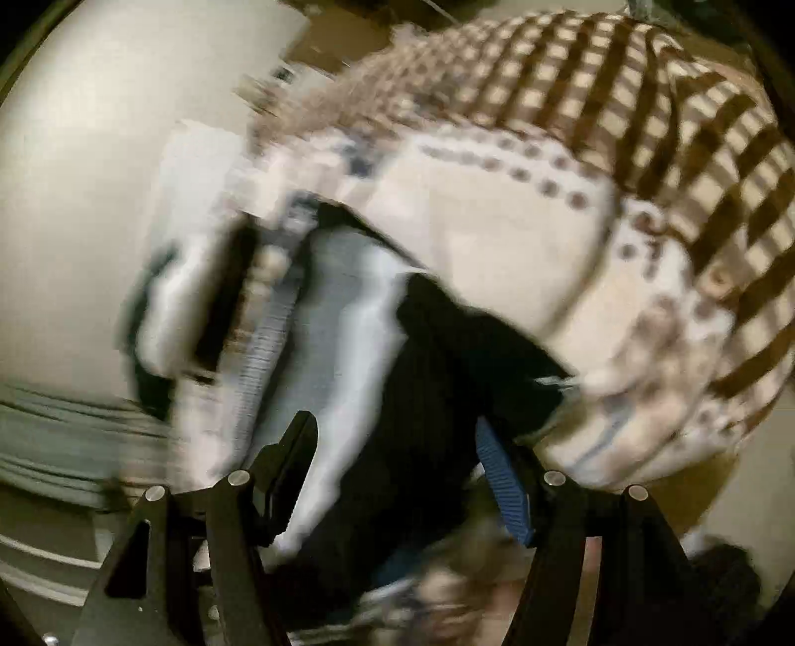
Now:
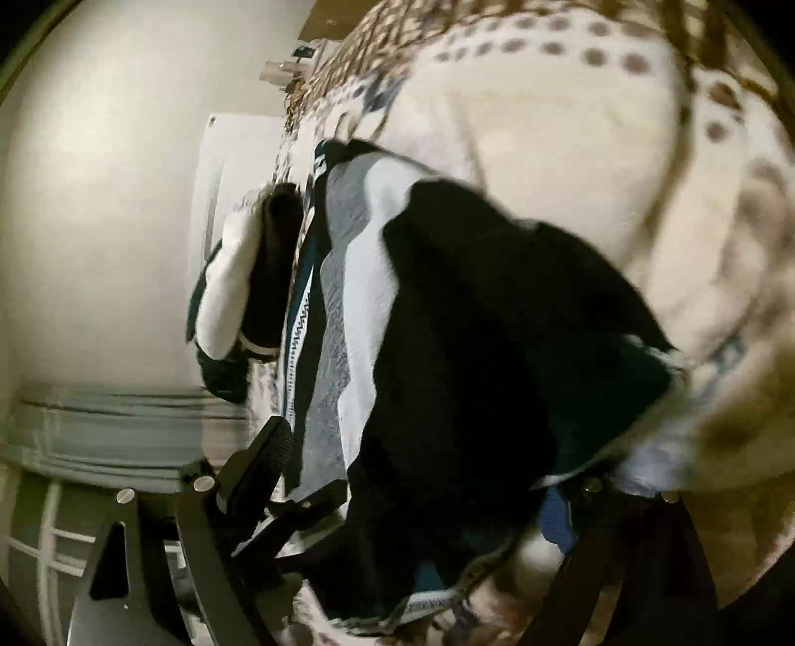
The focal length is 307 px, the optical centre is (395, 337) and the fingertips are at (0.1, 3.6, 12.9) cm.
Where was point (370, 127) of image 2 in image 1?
[354, 194]
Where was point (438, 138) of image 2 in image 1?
[415, 226]
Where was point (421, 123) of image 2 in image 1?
[402, 208]
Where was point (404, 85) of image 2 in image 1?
[392, 164]
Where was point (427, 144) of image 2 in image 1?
[405, 228]
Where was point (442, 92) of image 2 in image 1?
[425, 185]
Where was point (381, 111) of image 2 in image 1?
[367, 181]
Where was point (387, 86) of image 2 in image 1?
[376, 157]
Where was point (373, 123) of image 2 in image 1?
[358, 191]
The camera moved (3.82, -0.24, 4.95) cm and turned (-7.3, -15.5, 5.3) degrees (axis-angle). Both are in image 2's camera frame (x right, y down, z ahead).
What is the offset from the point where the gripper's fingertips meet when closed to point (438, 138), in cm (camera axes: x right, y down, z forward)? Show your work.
In image 1: (415, 226)
Lens distortion: too large to triangulate
Depth by eye ≈ 14.3 cm
Right of the camera ≈ 2.4 cm
Down from the camera ≈ -11.1 cm
From the fingertips = (right, down, depth) − fingertips = (2.4, -11.1, 14.3) − (0.1, 3.6, 12.9) = (2.3, -14.7, 1.4) cm
Would closing now pinch that exact spot? no
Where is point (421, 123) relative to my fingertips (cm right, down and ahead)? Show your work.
In image 1: (402, 208)
Lens distortion: too large to triangulate
Depth by eye ≈ 15.6 cm
Right of the camera ≈ 1.6 cm
Down from the camera ≈ -13.2 cm
From the fingertips = (right, down, depth) − fingertips = (1.6, -13.2, 15.6) − (0.1, 3.6, 12.9) = (1.5, -16.8, 2.7) cm
Would closing now pinch that exact spot? no
